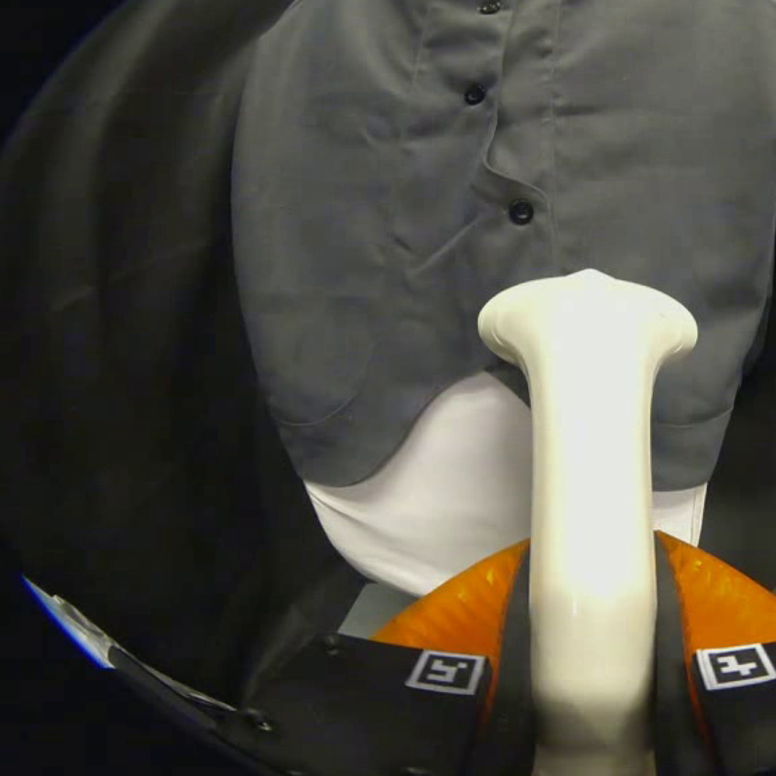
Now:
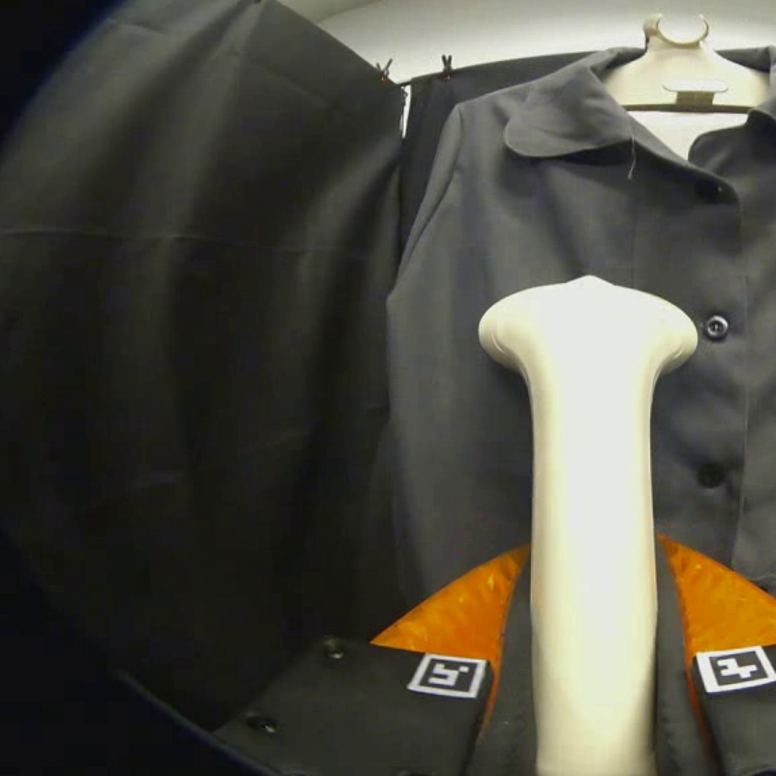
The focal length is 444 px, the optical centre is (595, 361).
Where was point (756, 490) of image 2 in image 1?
[509, 116]
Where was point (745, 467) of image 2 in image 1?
[499, 98]
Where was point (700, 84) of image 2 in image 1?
out of view
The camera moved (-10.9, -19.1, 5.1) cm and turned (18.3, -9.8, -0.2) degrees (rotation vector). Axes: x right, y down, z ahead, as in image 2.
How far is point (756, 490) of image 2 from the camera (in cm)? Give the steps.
In image 1: (509, 116)
Lens distortion: too large to triangulate
Depth ≈ 25.1 cm
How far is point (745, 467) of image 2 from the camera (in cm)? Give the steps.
In image 1: (499, 98)
Lens distortion: too large to triangulate
Depth ≈ 25.4 cm
